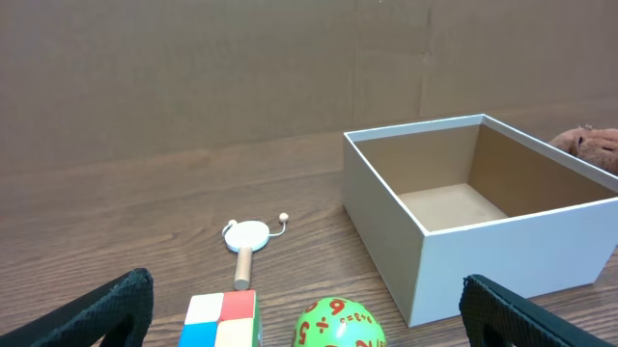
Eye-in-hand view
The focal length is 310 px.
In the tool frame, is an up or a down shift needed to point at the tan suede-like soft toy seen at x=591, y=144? In the tool frame, pointing straight at the tan suede-like soft toy seen at x=591, y=144 requires the gripper to move down.
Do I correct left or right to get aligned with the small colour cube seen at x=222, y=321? I'm going with left.
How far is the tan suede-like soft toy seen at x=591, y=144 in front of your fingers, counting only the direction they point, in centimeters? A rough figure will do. Looks like 24 centimeters.
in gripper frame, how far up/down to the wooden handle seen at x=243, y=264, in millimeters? The TCP, moving up or down in the gripper's frame to center on the wooden handle seen at x=243, y=264, needs to go 147 millimeters down.
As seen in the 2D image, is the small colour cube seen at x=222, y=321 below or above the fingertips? In the 2D image, the small colour cube seen at x=222, y=321 is below the fingertips.
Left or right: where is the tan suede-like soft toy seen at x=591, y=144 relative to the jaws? Right for the tan suede-like soft toy seen at x=591, y=144.
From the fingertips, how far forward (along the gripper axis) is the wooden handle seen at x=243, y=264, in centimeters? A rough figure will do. Around 17 centimeters to go.
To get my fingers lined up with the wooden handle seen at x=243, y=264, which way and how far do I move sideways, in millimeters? Looks like 66 millimeters to the left.
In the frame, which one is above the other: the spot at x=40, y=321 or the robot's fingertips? The robot's fingertips appear above the spot at x=40, y=321 in the frame.
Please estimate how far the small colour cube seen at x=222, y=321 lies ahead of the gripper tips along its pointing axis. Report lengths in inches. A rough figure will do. Approx. 3 inches.
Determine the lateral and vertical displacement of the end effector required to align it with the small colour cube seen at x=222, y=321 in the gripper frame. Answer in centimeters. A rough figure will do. Aligning the claw with the small colour cube seen at x=222, y=321 in the end effector's frame takes 6 centimeters to the left and 12 centimeters down.
